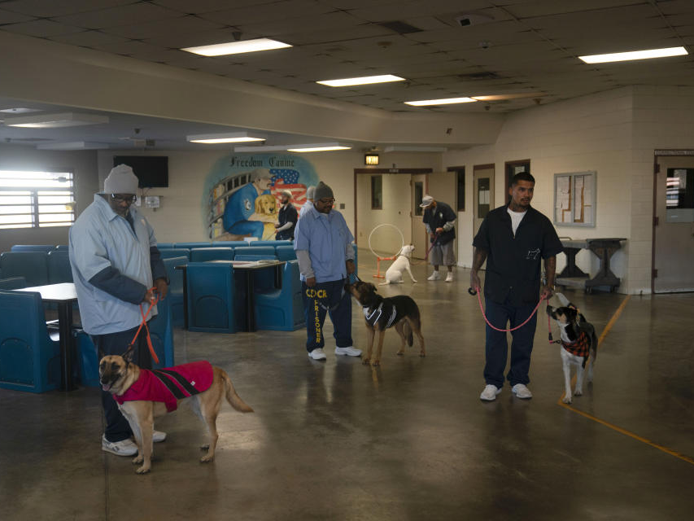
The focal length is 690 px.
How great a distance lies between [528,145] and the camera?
13.5 metres

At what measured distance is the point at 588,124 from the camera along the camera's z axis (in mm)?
11729

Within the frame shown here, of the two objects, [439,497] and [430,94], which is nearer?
[439,497]

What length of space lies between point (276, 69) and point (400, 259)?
15.4 ft

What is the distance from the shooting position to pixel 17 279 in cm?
626

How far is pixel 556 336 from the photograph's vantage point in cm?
790

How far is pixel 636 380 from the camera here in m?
5.85

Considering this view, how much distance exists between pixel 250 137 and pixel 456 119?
4.34m

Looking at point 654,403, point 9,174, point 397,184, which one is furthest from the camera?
point 397,184

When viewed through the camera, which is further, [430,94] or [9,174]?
[9,174]

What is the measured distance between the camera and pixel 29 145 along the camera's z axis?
15246 mm

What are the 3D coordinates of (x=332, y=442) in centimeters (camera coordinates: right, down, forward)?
(-9, 117, 441)

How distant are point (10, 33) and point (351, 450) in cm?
564

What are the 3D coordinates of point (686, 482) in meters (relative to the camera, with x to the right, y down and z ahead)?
(1.83, 1.20, 3.75)

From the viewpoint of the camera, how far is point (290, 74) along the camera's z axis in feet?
31.5

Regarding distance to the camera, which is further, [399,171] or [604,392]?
[399,171]

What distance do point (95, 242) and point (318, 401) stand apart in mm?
2208

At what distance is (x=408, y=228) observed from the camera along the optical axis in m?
18.9

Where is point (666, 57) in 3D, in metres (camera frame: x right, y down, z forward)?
(4.00, -2.54, 8.66)

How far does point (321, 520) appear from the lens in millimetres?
3334

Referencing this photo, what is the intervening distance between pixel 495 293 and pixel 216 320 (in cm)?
396

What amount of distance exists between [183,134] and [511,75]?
6.43 meters

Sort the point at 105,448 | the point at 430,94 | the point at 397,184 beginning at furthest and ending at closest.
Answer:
the point at 397,184 → the point at 430,94 → the point at 105,448
